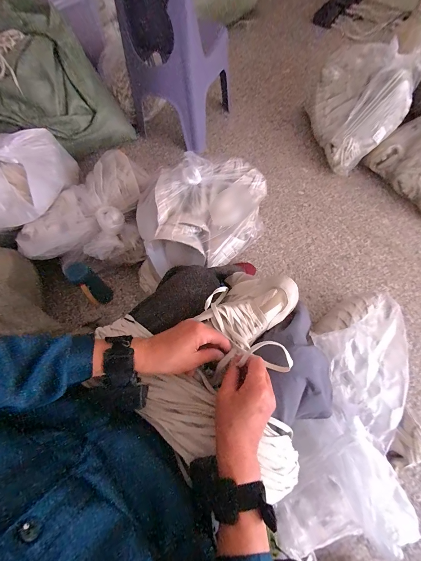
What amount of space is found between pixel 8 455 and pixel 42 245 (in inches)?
24.86

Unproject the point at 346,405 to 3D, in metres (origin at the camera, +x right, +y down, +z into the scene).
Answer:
(0.318, 0.294, 0.585)

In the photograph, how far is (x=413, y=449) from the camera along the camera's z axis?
60.3 centimetres

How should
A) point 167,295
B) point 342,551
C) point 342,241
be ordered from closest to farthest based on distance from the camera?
1. point 167,295
2. point 342,551
3. point 342,241

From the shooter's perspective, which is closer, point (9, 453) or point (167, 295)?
point (9, 453)

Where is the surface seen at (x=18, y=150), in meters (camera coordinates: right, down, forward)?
(-0.566, -0.383, 0.735)

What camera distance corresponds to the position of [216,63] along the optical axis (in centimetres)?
96.4

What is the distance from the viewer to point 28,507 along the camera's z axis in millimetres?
243

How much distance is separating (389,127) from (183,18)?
0.834 meters

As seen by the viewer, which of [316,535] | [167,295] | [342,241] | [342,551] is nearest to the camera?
[167,295]

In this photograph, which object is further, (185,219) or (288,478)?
(185,219)

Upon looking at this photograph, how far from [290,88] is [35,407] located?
161.7 cm

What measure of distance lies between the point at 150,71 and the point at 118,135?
0.300 m

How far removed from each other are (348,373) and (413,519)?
10.62 inches

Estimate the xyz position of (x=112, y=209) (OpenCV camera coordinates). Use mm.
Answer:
(-301, -219, 766)

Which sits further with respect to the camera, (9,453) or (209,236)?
(209,236)

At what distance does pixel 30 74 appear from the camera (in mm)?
874

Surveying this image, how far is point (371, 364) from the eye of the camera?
0.626 metres

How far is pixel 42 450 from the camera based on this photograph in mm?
269

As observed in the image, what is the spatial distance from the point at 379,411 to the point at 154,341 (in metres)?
0.561

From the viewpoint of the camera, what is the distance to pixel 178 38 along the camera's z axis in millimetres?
902

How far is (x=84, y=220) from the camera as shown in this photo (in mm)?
784

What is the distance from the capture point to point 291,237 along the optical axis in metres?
0.989
